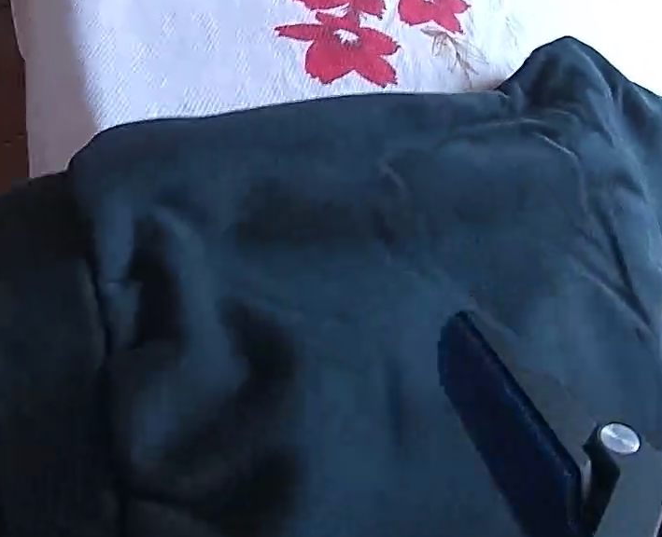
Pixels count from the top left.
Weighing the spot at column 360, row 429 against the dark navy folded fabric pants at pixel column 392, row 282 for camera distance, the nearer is the spot at column 360, row 429.
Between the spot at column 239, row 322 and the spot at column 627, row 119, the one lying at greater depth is the spot at column 627, row 119.
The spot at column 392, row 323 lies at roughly 18.1 cm from the camera.
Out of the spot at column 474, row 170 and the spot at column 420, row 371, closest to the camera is the spot at column 420, row 371.
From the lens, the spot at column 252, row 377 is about 15.6 cm away.
